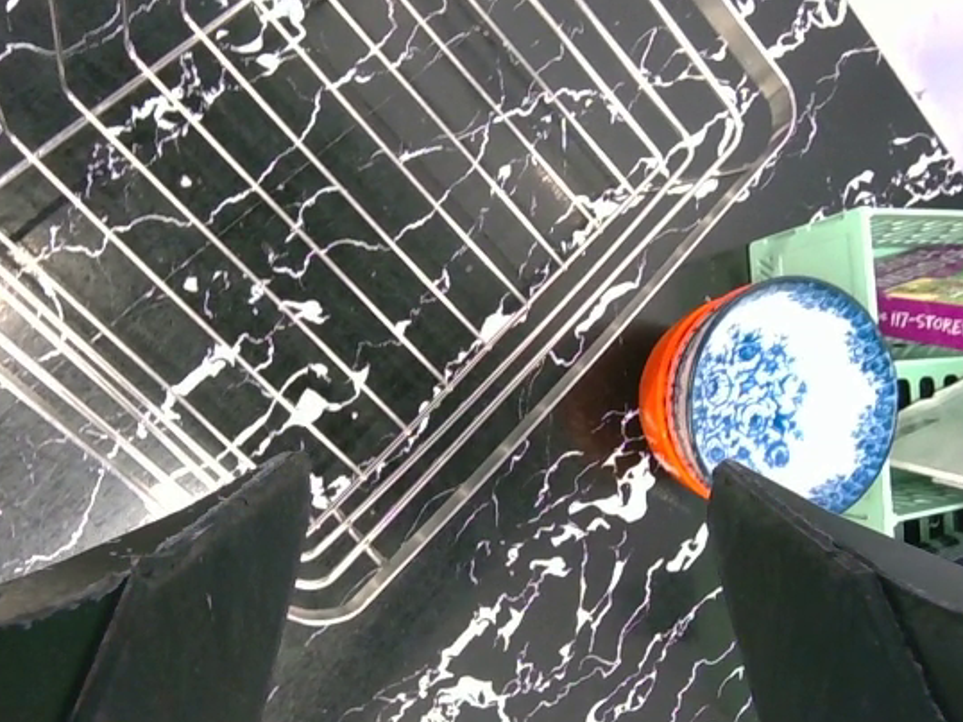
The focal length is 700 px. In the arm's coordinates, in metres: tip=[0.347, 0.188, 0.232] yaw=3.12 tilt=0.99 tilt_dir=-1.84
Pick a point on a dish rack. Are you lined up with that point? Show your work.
Dish rack: at (278, 197)
Going straight down, the gripper lands at: (358, 454)
Error right in the image ≈ -0.042 m
Error up in the image ≈ 0.126 m
Image right, in the arm's axes = (cos(yaw), sin(yaw)) = (cos(3.12), sin(3.12)) = (-1.000, 0.022)
Image up, in the arm's axes = (-sin(yaw), cos(yaw)) = (-0.022, -1.000)
Move = error right × image right + error up × image up = -0.042 × (-1.000, 0.022) + 0.126 × (-0.022, -1.000) = (0.039, -0.127) m
New position = tip + move = (0.347, 0.188) + (0.039, -0.127) = (0.386, 0.061) m
Distance to move = √(0.039² + (-0.127)²) = 0.133 m
Lined up (within 0.02 m)? 0.133 ≥ 0.02, so no
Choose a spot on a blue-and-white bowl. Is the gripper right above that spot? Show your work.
Blue-and-white bowl: at (786, 375)
Going straight down, the gripper lands at: (358, 454)
Error right in the image ≈ 0.218 m
Error up in the image ≈ 0.040 m
Image right, in the arm's axes = (cos(yaw), sin(yaw)) = (cos(3.12), sin(3.12)) = (-1.000, 0.022)
Image up, in the arm's axes = (-sin(yaw), cos(yaw)) = (-0.022, -1.000)
Move = error right × image right + error up × image up = 0.218 × (-1.000, 0.022) + 0.040 × (-0.022, -1.000) = (-0.219, -0.035) m
New position = tip + move = (0.347, 0.188) + (-0.219, -0.035) = (0.128, 0.153) m
Distance to move = √((-0.219)² + (-0.035)²) = 0.222 m
Lined up (within 0.02 m)? 0.222 ≥ 0.02, so no
